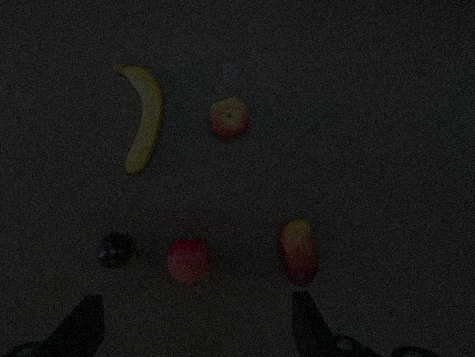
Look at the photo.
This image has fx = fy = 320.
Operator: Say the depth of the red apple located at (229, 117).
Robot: 0.513m.
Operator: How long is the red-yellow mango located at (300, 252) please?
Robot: 0.111m.
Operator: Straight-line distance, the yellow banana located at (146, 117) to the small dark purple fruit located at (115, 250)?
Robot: 0.231m.
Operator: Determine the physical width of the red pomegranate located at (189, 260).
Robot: 0.073m.
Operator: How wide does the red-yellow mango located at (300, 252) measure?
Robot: 0.065m.
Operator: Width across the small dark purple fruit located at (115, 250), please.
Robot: 0.059m.
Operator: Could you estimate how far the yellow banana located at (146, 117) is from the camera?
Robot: 0.535m.
